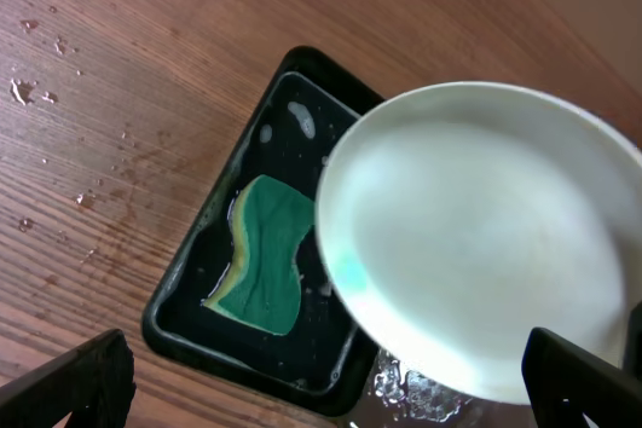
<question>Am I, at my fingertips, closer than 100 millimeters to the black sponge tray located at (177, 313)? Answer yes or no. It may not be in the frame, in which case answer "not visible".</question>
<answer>No.</answer>
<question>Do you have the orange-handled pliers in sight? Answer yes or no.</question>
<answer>No.</answer>
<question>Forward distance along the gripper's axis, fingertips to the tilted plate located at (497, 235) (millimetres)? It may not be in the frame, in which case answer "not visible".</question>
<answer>113 millimeters.</answer>
